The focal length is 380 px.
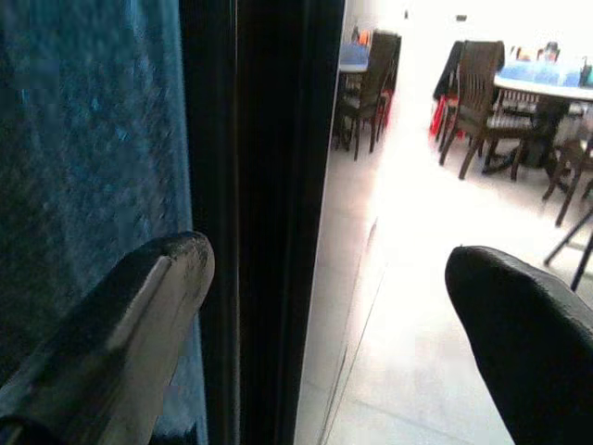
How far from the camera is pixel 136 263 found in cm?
7.2

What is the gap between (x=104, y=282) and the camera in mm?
68

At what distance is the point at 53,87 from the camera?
22.8 cm

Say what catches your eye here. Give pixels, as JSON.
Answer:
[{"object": "table", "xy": [547, 78]}]

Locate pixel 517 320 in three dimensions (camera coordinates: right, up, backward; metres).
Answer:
(0.044, -0.020, -0.074)

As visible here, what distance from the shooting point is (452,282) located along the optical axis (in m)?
0.100

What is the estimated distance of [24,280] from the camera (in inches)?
11.97

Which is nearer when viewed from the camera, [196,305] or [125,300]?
[125,300]

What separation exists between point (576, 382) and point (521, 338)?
1.3cm

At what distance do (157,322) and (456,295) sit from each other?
0.240ft

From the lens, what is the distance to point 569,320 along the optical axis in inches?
2.50

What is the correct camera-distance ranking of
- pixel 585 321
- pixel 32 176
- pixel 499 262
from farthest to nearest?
pixel 32 176, pixel 499 262, pixel 585 321

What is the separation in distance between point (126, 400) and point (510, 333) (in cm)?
7.3

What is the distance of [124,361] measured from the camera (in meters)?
0.058

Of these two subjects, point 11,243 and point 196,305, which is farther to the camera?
point 11,243

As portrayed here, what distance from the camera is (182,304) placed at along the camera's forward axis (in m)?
0.082

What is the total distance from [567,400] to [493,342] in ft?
0.064

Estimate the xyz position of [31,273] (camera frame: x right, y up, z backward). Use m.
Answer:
(-0.213, -0.042, -0.300)
